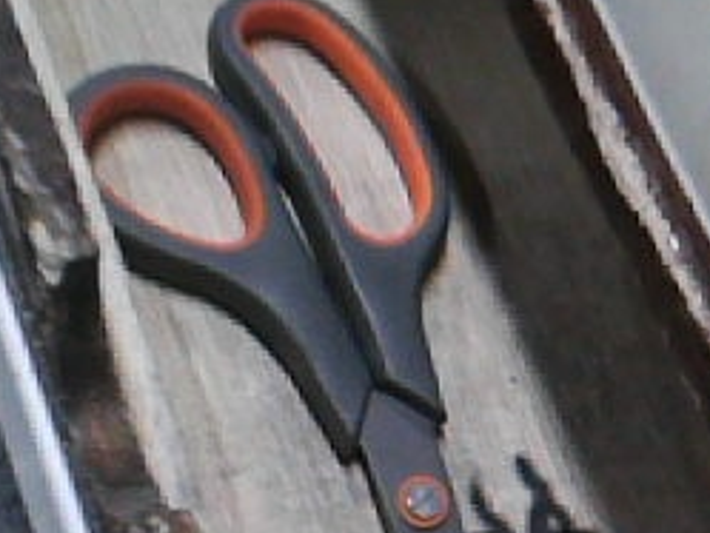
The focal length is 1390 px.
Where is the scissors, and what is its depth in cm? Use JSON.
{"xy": [326, 286], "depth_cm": 27.5}
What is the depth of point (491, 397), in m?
0.28
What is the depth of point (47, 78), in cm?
21.4
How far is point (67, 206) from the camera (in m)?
0.20
